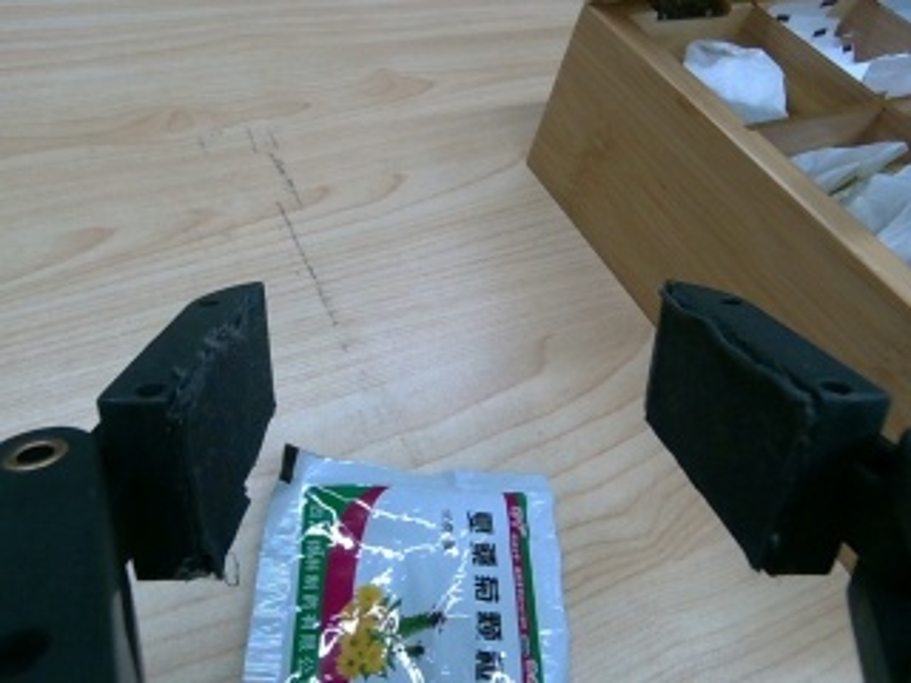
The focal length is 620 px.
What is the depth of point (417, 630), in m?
0.151
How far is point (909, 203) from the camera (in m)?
0.191
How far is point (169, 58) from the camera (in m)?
0.290
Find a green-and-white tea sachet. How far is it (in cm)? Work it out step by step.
Pixel: (411, 584)
Edge pixels: (257, 567), (559, 567)
Span in the image = 559 - 257 = 302 px
Physical span ~ 8.2 cm
Depth = focal length * physical span / span in the image = 620 * 8.2 / 302 = 16.8 cm
